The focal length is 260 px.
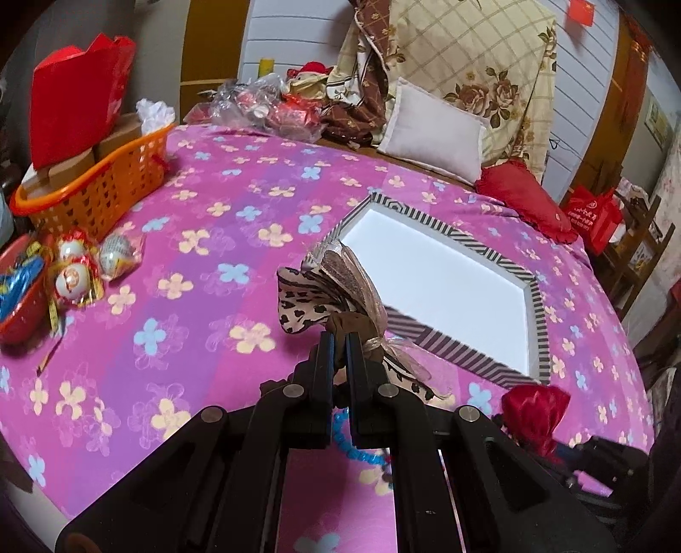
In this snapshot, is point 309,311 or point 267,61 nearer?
point 309,311

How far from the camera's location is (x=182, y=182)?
414mm

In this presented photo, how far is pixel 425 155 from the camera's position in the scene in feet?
2.66

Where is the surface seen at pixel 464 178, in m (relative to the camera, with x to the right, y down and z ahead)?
(0.462, -0.364, 0.823)

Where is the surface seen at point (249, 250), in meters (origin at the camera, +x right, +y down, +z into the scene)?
(-0.112, -0.036, 0.323)

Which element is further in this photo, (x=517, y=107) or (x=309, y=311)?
(x=517, y=107)

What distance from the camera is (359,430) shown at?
6.6cm

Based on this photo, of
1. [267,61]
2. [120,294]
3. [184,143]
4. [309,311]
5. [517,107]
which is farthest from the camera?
[267,61]

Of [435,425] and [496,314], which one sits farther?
[496,314]

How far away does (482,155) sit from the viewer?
901mm

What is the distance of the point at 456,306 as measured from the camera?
0.32 m

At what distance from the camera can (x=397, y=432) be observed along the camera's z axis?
60mm

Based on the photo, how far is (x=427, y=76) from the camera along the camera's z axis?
76.9 cm

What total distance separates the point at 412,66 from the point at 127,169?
1019mm

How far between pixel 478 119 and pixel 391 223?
885 mm

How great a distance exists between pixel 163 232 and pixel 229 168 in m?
0.23

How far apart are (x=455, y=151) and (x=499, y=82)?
0.42m

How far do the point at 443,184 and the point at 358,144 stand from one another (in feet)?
1.17

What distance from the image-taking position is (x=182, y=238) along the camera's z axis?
11.80 inches

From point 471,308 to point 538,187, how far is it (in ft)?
2.54

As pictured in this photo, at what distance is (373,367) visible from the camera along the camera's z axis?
0.315 feet

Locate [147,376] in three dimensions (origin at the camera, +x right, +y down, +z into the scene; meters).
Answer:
(-0.176, 0.091, 0.183)

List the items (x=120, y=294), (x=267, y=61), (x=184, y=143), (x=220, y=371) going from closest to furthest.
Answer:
(x=220, y=371)
(x=120, y=294)
(x=184, y=143)
(x=267, y=61)
